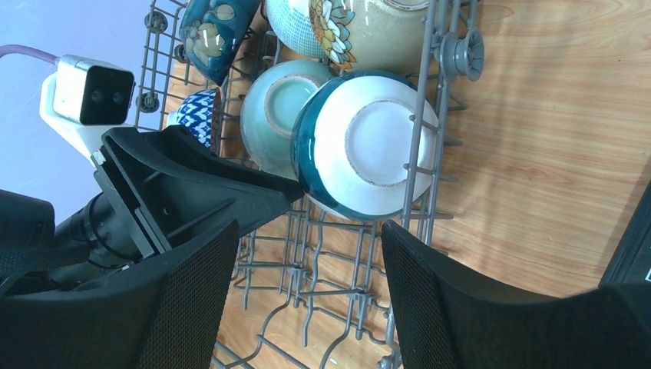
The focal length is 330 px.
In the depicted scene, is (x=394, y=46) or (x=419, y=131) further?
(x=394, y=46)

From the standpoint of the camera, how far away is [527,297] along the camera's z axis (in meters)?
0.067

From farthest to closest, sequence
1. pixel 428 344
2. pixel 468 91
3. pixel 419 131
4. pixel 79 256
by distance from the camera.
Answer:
pixel 468 91 → pixel 79 256 → pixel 419 131 → pixel 428 344

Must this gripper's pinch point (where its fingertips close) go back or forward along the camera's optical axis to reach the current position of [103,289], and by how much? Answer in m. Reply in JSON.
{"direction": "back", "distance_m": 0.080}

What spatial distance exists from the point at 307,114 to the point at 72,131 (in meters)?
0.156

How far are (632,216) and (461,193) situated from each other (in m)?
0.102

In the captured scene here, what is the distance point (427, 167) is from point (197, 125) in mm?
268

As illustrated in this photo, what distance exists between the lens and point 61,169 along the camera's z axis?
0.600m

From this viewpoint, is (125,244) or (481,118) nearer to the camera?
(125,244)

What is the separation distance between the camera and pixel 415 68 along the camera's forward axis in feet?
0.868

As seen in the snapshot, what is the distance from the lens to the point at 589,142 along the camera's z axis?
0.213 meters

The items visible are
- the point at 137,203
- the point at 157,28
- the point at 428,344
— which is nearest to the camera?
the point at 428,344

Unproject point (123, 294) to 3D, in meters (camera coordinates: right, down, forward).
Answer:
(-0.040, 0.022, 0.065)

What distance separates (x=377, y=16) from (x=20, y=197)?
0.268 metres

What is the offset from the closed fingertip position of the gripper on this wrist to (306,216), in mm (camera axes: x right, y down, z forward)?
(-11, 17, 213)

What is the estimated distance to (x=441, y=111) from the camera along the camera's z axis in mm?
219

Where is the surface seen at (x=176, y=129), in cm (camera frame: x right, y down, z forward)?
(-11.6, -4.2, 26.2)

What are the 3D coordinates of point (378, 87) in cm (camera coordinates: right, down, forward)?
(3.7, -6.3, 21.8)

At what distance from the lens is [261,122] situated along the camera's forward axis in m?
0.283

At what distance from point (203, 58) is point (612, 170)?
38.4 cm

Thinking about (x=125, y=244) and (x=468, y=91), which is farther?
(x=468, y=91)

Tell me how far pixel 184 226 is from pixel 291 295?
0.656 ft

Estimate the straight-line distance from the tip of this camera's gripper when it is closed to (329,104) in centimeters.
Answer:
9.7

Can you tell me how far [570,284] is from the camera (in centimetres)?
21.3

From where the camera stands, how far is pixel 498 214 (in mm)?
245

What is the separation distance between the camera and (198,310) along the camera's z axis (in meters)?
0.100

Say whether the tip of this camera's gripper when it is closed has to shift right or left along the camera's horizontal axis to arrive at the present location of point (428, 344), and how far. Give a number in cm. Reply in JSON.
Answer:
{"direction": "right", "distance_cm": 3.3}
